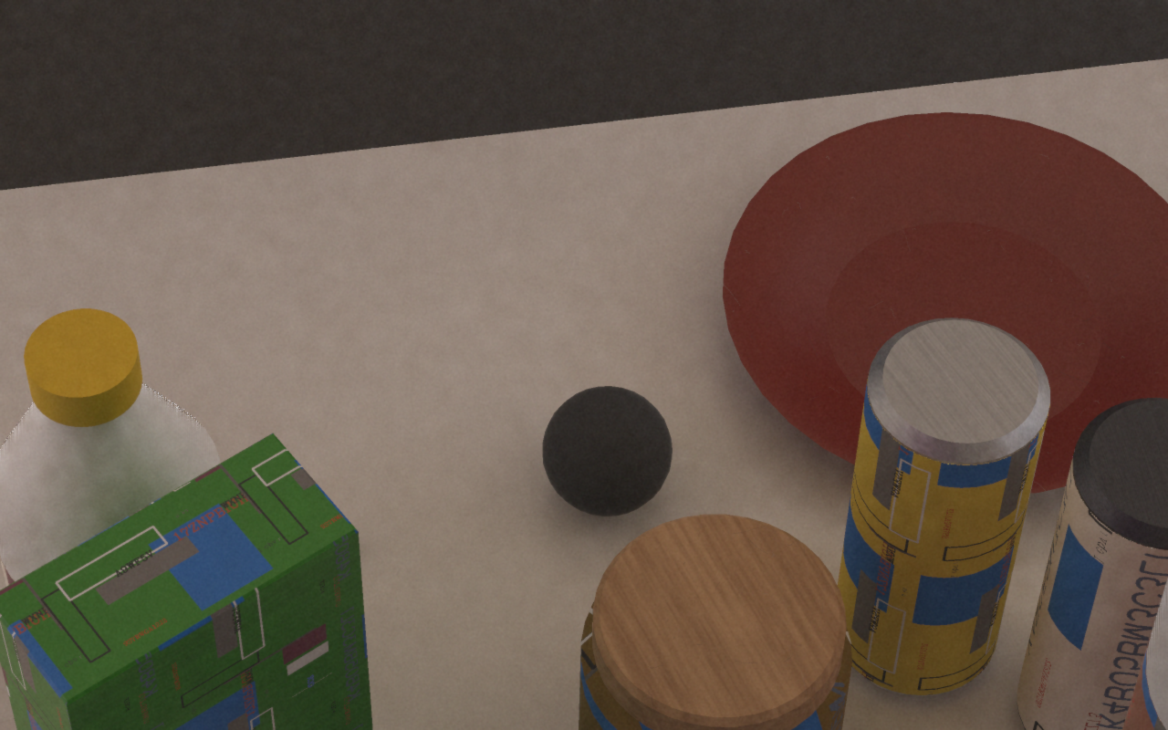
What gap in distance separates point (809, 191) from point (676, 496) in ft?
0.432

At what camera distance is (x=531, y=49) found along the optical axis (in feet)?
5.264

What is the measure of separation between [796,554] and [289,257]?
26.8 cm

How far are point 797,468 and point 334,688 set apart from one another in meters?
0.241

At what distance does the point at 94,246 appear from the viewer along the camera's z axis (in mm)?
1090

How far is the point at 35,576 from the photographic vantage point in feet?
2.587

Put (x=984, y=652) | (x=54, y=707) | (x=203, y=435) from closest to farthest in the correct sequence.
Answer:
(x=54, y=707) < (x=203, y=435) < (x=984, y=652)

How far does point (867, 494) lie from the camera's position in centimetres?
91.5

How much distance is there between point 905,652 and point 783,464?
10.2 centimetres

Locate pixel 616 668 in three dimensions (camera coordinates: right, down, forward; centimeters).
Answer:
(0.9, 8.6, 87.5)

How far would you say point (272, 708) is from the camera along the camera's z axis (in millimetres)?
833

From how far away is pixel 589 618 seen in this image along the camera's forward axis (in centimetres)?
90.7

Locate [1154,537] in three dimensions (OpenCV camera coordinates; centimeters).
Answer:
(15.9, 4.8, 86.0)

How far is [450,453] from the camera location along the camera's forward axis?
103.7cm

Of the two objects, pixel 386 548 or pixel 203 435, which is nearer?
pixel 203 435

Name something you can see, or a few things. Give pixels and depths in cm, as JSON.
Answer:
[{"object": "ball", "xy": [607, 451], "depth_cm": 99.0}, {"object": "plate", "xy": [946, 251], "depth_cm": 108.9}]

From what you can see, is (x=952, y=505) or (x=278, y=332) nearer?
(x=952, y=505)

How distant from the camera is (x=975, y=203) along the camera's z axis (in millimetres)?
1099
